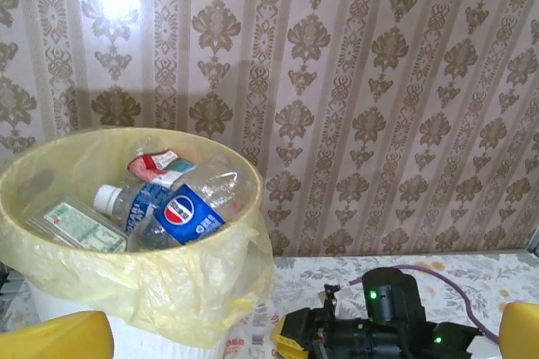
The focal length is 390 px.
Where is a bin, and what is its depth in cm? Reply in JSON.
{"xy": [171, 302], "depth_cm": 32.9}
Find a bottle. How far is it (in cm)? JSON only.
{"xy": [126, 204], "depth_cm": 40.8}
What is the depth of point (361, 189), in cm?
78.0
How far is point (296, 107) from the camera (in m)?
0.654
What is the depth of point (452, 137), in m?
0.765
